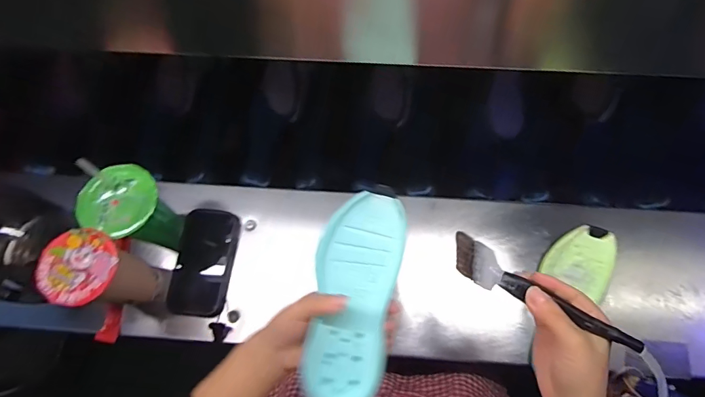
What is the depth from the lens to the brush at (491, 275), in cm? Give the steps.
Opposite edges: (455, 238), (641, 353)
Physical size across the view ≈ 18.5 cm
Size in pixels = √((641 - 455)² + (353 - 238)²) = 219 px
Focal length ≈ 420 px
Distance = focal length · physical size / size in pixels = 420 · 18.5 / 219 = 35.5 cm
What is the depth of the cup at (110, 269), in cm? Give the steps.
Opposite edges: (34, 281), (169, 273)
Physical size across the view ≈ 17.8 cm
Size in pixels = √((169 - 34)² + (281 - 273)²) = 135 px
Distance = focal length · physical size / size in pixels = 420 · 17.8 / 135 = 55.4 cm
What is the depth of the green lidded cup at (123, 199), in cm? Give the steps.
Opposite edges: (76, 197), (184, 218)
Physical size across the view ≈ 14.9 cm
Size in pixels = √((184 - 76)² + (218 - 197)²) = 110 px
Distance = focal length · physical size / size in pixels = 420 · 14.9 / 110 = 56.9 cm
